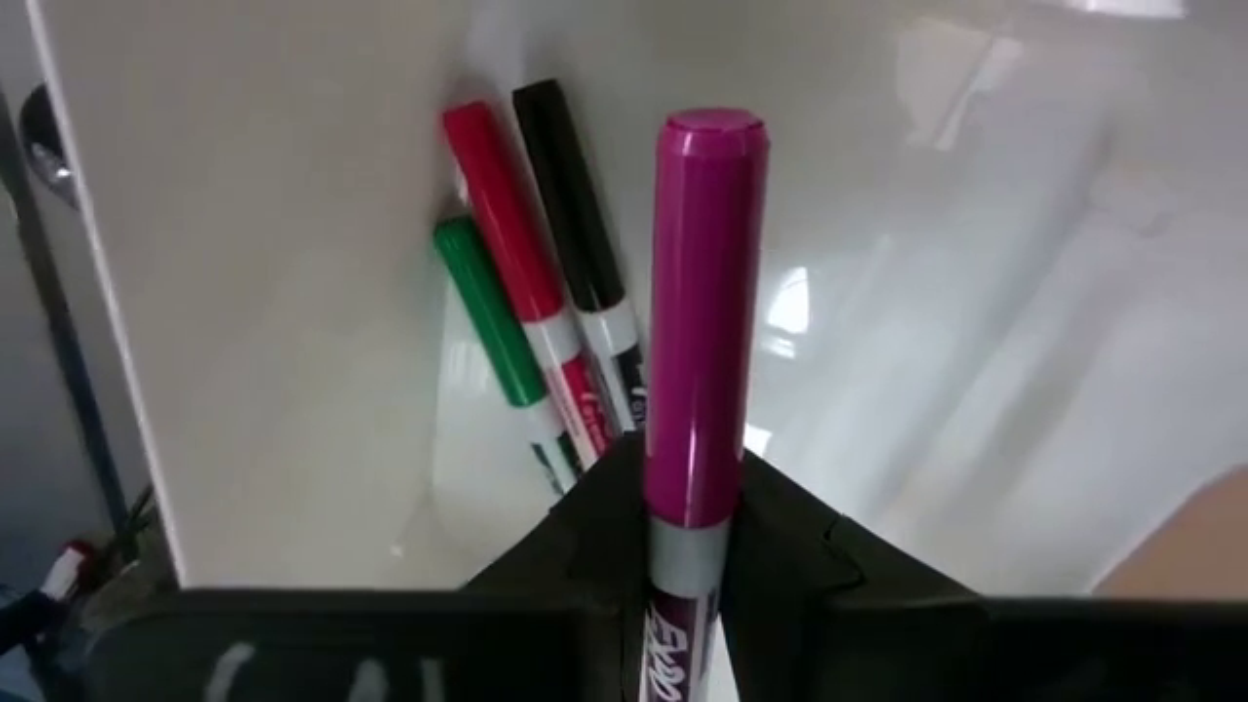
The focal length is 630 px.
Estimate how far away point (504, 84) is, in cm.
12.6
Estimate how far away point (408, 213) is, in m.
0.124
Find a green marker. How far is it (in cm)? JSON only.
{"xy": [457, 240], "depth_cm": 13.4}
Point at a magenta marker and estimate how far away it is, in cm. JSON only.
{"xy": [712, 139], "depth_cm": 5.8}
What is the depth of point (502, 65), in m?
0.125
